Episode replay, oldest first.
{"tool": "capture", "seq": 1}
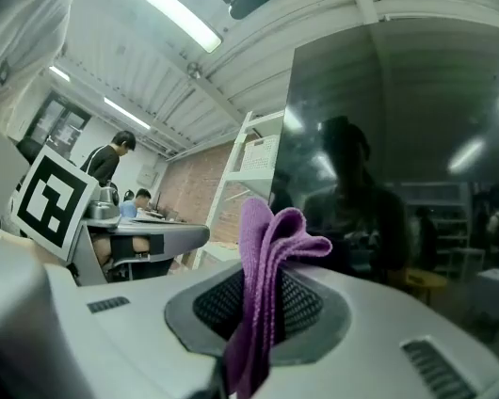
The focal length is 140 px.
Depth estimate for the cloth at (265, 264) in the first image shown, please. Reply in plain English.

The distance from the camera to the cloth at (265, 264) in the first image shown comes out to 0.09 m.

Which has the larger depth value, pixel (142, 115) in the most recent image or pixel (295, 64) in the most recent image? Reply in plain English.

As for pixel (142, 115) in the most recent image and pixel (295, 64) in the most recent image, the farther away is pixel (142, 115) in the most recent image.

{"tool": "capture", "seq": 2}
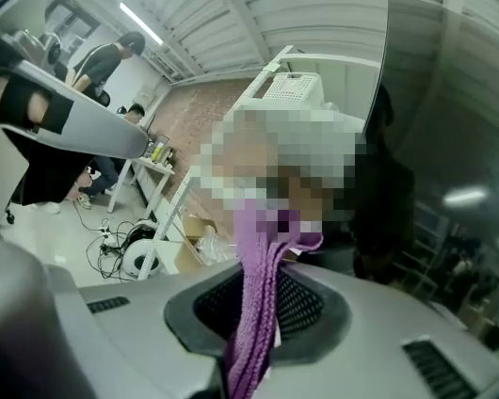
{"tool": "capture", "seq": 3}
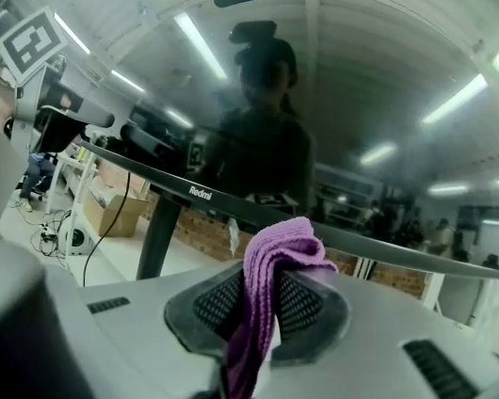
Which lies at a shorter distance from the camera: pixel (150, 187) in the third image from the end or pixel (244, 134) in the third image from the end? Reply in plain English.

Looking at pixel (150, 187) in the third image from the end and pixel (244, 134) in the third image from the end, the camera sits closer to pixel (244, 134) in the third image from the end.

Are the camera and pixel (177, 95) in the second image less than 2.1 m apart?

Nope.

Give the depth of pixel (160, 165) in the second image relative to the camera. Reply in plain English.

The distance from the camera to pixel (160, 165) in the second image is 1.66 m.

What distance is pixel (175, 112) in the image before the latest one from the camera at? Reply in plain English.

The distance from the camera to pixel (175, 112) in the image before the latest one is 2.66 m.

